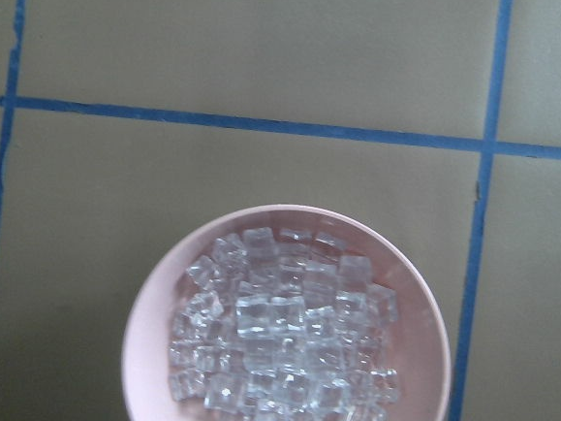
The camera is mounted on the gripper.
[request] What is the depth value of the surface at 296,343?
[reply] 0.32 meters.
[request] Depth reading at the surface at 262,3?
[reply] 0.37 meters.
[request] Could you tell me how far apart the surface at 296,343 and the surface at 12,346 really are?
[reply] 0.25 meters.
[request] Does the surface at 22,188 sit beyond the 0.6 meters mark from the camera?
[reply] No.
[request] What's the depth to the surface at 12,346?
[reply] 0.38 meters.
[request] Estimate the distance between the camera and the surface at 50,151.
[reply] 0.38 meters.
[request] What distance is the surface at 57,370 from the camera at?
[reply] 0.38 meters.
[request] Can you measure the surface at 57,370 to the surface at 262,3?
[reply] 0.36 meters.
